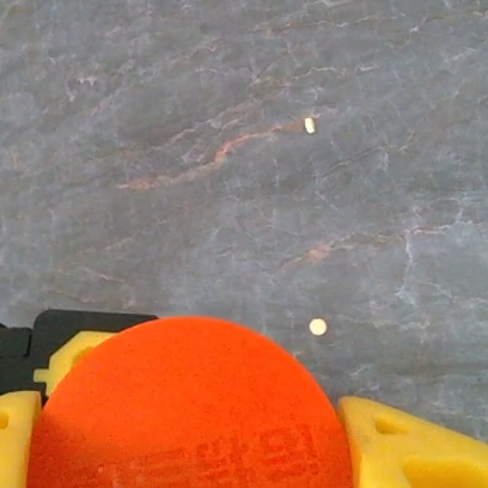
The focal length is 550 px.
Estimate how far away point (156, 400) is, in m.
0.08
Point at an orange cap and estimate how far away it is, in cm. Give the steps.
Position in the image: (189, 445)
Edges: (33, 440), (346, 440)
Size in the image = 346 − 33 = 313 px
Physical size ≈ 4.4 cm
Distance = focal length × physical size / size in the image = 550 × 4.4 / 313 = 7.7 cm
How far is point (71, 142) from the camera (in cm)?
51.7
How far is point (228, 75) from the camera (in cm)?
45.7
